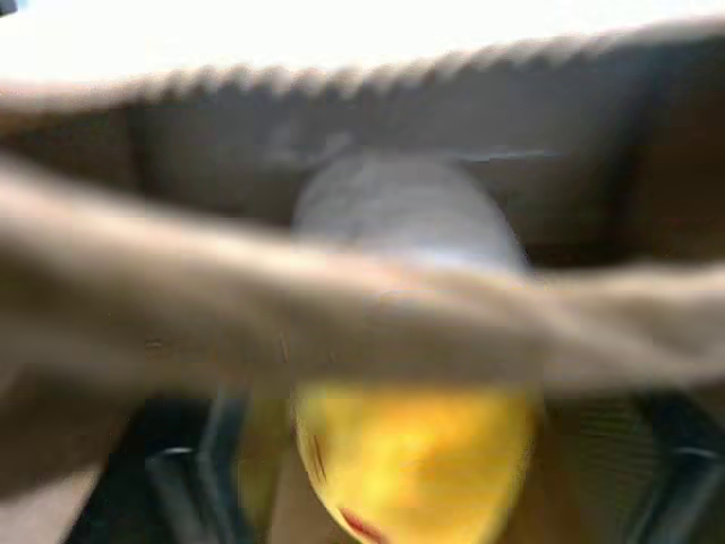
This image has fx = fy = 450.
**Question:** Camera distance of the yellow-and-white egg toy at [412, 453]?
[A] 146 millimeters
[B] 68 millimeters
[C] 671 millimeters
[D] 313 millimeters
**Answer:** B

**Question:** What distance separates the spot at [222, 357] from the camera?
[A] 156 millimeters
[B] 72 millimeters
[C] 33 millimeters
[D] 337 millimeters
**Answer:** B

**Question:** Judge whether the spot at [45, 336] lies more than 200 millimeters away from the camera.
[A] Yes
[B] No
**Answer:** B

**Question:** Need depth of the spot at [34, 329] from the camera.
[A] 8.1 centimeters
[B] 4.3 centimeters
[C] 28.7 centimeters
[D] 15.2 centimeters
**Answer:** A

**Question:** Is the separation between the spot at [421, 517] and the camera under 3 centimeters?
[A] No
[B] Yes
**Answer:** A

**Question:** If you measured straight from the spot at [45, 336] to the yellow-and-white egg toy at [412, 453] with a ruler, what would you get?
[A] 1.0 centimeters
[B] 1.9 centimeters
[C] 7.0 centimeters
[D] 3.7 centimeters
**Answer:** C

